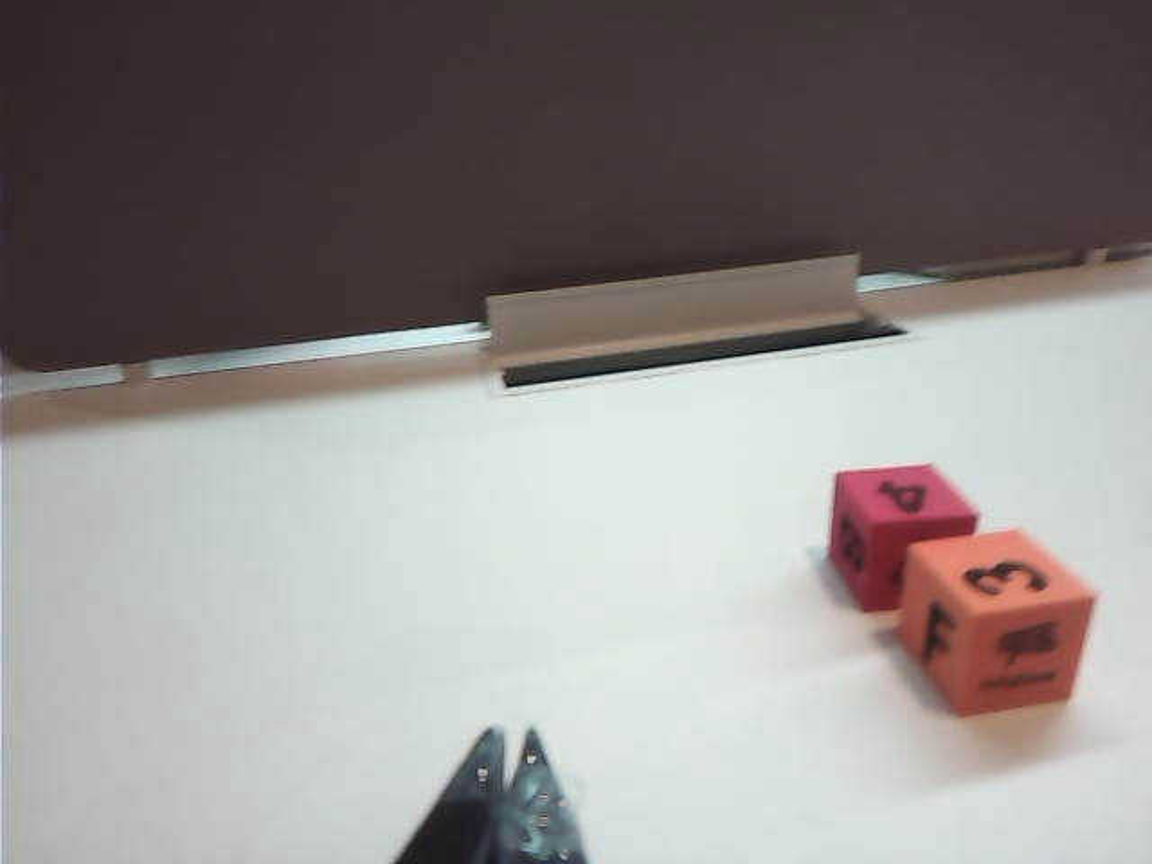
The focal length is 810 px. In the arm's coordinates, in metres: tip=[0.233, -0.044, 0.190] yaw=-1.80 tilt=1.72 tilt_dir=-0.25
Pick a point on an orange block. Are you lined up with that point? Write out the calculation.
Orange block: at (994, 621)
Going straight down, the gripper lands: below the image
Offset right in the image ≈ 0.152 m
Offset up in the image ≈ 0.192 m
Image right, in the arm's axes = (cos(yaw), sin(yaw)) = (cos(-1.80), sin(-1.80)) = (-0.227, -0.974)
Image up, in the arm's axes = (-sin(yaw), cos(yaw)) = (0.974, -0.227)
Move = offset right × image right + offset up × image up = 0.152 × (-0.227, -0.974) + 0.192 × (0.974, -0.227) = (0.153, -0.192) m
Target = tip + move = (0.233, -0.044) + (0.153, -0.192) = (0.386, -0.236) m
Distance to move = √(0.153² + (-0.192)²) = 0.246 m
Lined up (within 0.02 m)? 0.246 ≥ 0.02, so no
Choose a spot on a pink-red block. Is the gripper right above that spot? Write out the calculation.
Pink-red block: at (899, 530)
Going straight down, the gripper lands: below the image
Offset right in the image ≈ 0.140 m
Offset up in the image ≈ 0.260 m
Image right, in the arm's axes = (cos(yaw), sin(yaw)) = (cos(-1.80), sin(-1.80)) = (-0.227, -0.974)
Image up, in the arm's axes = (-sin(yaw), cos(yaw)) = (0.974, -0.227)
Move = offset right × image right + offset up × image up = 0.140 × (-0.227, -0.974) + 0.260 × (0.974, -0.227) = (0.221, -0.195) m
Target = tip + move = (0.233, -0.044) + (0.221, -0.195) = (0.454, -0.239) m
Distance to move = √(0.221² + (-0.195)²) = 0.295 m
Lined up (within 0.02 m)? 0.295 ≥ 0.02, so no
